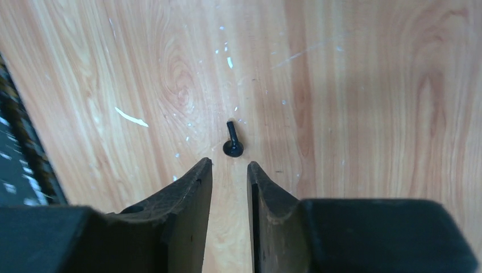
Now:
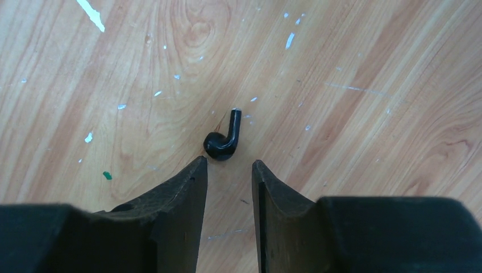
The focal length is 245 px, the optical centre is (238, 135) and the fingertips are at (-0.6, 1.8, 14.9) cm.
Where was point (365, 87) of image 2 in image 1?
[303, 49]
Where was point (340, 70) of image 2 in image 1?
[275, 53]
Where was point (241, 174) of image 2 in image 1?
[262, 156]
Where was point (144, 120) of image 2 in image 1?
[191, 155]
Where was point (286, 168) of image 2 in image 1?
[290, 136]
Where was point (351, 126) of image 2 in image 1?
[316, 79]
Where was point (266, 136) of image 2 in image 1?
[260, 124]
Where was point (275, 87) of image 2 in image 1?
[243, 93]
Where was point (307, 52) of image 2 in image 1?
[245, 60]
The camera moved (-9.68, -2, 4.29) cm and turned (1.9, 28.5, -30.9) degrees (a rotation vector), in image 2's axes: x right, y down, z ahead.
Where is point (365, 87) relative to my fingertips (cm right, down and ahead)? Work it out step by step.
Match in image 1: (303, 49)
Lens distortion: small
Without the rotation = (303, 49) rotated by (-1.9, -28.5, 30.9) degrees = (216, 73)
Parallax in x = 216 - 365 = -149 px
Pixels from centre = 216 - 238 = -22 px
Depth = (focal length × move right - pixels from centre × move ahead) / parallax = (245 × (-9.68) - (-22) × 4.29) / (-149) = (-2371.6 - (-94.38)) / (-149) = -2277.22 / (-149) = 15.3 cm
Right of the camera = (x - centre x) × depth / focal length = (365 - 238) × 15.3 / 245 = 7.9 cm
Down from the camera = (y - centre y) × depth / focal length = (87 - 135) × 15.3 / 245 = -3.0 cm
Offset = (right, down, depth) - fingertips = (7.9, -3.0, 15.3) - (-0.6, 1.8, 14.9) = (8.5, -4.8, 0.4) cm
Would closing now pinch that exact spot? no
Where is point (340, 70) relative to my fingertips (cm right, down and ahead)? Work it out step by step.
Match in image 1: (275, 53)
Lens distortion: small
Without the rotation = (275, 53) rotated by (-1.9, -28.5, 30.9) degrees = (192, 59)
Parallax in x = 192 - 340 = -148 px
Pixels from centre = 192 - 238 = -46 px
Depth = (focal length × move right - pixels from centre × move ahead) / parallax = (245 × (-9.68) - (-46) × 4.29) / (-148) = (-2371.6 - (-197.34)) / (-148) = -2174.26 / (-148) = 14.7 cm
Right of the camera = (x - centre x) × depth / focal length = (340 - 238) × 14.7 / 245 = 6.1 cm
Down from the camera = (y - centre y) × depth / focal length = (70 - 135) × 14.7 / 245 = -3.9 cm
Offset = (right, down, depth) - fingertips = (6.1, -3.9, 14.7) - (-0.6, 1.8, 14.9) = (6.7, -5.7, -0.2) cm
Would closing now pinch that exact spot? no
